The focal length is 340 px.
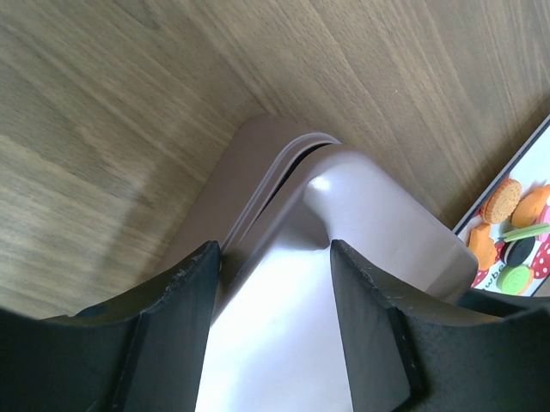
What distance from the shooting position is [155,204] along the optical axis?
0.185 metres

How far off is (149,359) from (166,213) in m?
0.126

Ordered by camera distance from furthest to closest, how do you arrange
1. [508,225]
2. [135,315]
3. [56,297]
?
1. [508,225]
2. [56,297]
3. [135,315]

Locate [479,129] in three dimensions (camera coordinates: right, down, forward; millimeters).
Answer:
(177, -70, 292)

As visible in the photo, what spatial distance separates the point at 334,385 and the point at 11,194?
0.195 m

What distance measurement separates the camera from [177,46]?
0.523ft

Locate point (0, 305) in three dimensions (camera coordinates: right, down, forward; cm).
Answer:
(-14.0, 4.9, 16.8)

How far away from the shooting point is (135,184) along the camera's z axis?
0.176 metres

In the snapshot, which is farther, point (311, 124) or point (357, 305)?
point (311, 124)

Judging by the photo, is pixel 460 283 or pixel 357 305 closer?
pixel 357 305

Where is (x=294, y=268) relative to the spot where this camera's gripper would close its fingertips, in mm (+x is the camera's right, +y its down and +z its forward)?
(9, 9, 1)

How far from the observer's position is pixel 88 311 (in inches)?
3.00

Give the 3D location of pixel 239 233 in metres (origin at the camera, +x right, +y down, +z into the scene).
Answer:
(-0.017, 0.011, 0.152)

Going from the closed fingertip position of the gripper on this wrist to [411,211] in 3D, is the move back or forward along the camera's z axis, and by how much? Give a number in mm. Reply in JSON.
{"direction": "forward", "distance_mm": 22}

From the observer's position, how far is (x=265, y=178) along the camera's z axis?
153 mm

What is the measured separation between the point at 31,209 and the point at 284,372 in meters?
0.148

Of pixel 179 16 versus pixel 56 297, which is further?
pixel 56 297

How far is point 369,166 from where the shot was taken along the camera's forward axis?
5.91 inches

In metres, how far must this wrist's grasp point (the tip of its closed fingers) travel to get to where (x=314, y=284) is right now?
0.029

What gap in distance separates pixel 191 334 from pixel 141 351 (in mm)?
38

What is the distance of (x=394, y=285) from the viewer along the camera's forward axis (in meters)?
0.095

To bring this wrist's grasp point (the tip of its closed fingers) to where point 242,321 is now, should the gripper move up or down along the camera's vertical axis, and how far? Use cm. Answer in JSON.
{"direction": "down", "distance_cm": 3.3}

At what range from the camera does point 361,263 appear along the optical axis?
11.4 cm

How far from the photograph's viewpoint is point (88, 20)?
0.460 feet

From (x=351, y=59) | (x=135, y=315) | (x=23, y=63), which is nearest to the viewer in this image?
(x=135, y=315)

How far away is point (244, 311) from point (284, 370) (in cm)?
4.9

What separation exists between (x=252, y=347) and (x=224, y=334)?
1.8 cm
